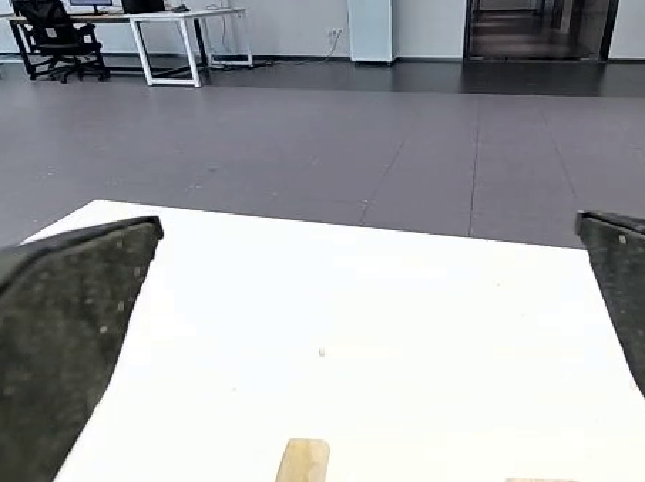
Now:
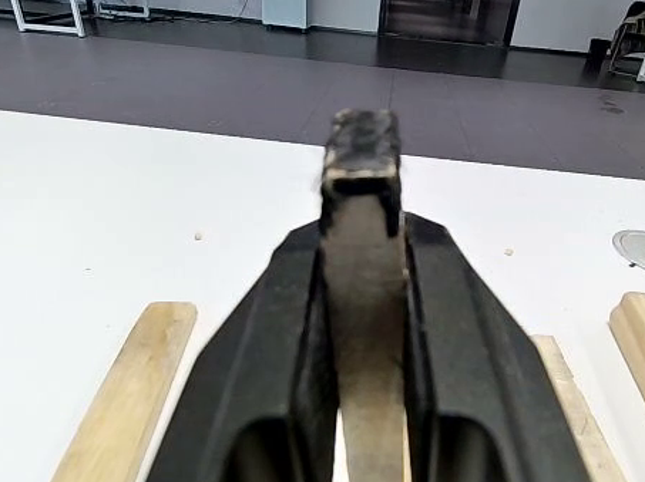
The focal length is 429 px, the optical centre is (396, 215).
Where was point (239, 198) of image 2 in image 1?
[354, 299]
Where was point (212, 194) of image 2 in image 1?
[330, 294]
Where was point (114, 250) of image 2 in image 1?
[253, 365]
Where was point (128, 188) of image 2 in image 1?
[260, 290]
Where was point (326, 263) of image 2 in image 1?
moved
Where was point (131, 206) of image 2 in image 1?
[264, 312]
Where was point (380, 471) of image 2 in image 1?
out of view
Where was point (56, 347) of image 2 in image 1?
[215, 481]
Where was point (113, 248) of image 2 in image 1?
[252, 361]
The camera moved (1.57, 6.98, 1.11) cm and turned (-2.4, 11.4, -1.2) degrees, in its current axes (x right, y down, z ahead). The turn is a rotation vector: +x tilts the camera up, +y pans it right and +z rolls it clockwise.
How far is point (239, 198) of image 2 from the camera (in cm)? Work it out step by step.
Same point in image 1: (354, 299)
Lens distortion: small
With the camera's turn undone = (354, 299) rotated by (2.4, -11.4, 1.2) degrees = (264, 282)
Parallax in y = 282 - 198 = 84 px
Pixels from centre = 282 - 215 = 67 px
Depth = (focal length · move down - pixels from centre · move ahead) / parallax = (429 · 6.98 - 67 · 1.11) / 84 = (2994.42 - 74.37) / 84 = 2920.05 / 84 = 34.8 cm
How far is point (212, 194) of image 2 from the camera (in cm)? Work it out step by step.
Same point in image 1: (330, 294)
Lens distortion: small
With the camera's turn undone = (330, 294) rotated by (2.4, -11.4, 1.2) degrees = (238, 277)
Parallax in y = 277 - 194 = 83 px
Pixels from centre = 277 - 215 = 62 px
Depth = (focal length · move down - pixels from centre · move ahead) / parallax = (429 · 6.98 - 62 · 1.11) / 83 = (2994.42 - 68.82) / 83 = 2925.6 / 83 = 35.2 cm
